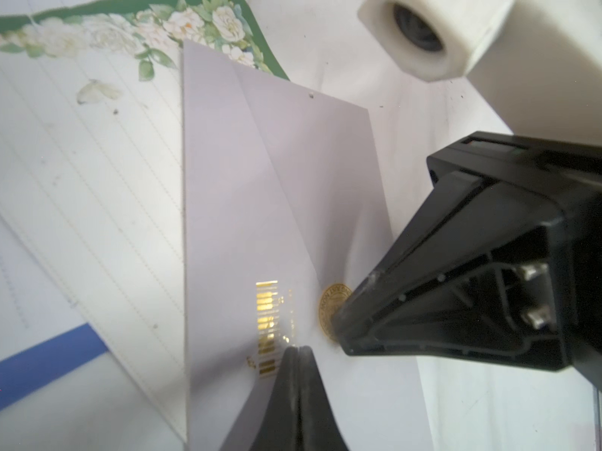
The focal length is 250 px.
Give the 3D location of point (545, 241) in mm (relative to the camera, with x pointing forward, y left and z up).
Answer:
(65, -63, -4)

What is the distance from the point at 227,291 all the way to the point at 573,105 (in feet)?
0.37

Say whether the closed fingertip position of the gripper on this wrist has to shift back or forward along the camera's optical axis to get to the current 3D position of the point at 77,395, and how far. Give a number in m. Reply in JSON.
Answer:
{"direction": "back", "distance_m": 0.028}

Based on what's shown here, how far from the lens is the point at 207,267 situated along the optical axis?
0.298 feet

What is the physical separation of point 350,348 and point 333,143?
9.4 cm

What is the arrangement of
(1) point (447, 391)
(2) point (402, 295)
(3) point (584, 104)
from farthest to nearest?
(1) point (447, 391)
(2) point (402, 295)
(3) point (584, 104)

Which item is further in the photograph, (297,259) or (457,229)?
(297,259)

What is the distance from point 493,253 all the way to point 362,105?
0.12 m

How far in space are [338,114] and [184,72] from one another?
81 millimetres

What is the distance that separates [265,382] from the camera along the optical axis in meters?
0.09

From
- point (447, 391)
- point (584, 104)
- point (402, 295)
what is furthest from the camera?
point (447, 391)

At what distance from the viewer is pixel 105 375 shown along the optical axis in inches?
2.82

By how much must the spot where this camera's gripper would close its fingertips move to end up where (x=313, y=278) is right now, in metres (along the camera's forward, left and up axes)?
(0.015, -0.006, 0.027)

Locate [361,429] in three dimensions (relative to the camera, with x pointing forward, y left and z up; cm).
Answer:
(10.8, -2.5, -8.0)

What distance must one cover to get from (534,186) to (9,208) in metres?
0.15

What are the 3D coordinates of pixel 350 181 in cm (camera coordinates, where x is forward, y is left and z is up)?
(13.6, -2.6, 2.3)

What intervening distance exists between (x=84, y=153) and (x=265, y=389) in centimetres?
9.6

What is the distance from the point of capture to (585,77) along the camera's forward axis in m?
0.06

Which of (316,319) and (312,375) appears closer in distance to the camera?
(312,375)

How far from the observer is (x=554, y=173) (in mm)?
74

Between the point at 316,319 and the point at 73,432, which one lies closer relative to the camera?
the point at 73,432

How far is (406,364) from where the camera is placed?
0.13 metres

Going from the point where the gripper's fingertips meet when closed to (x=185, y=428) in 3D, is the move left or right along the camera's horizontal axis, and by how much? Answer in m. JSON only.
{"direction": "left", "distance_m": 0.035}

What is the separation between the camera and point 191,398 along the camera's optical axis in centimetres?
8.0

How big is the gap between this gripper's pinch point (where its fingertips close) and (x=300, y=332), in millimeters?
11

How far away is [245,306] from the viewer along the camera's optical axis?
94 millimetres

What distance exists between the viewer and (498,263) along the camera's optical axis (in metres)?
0.07
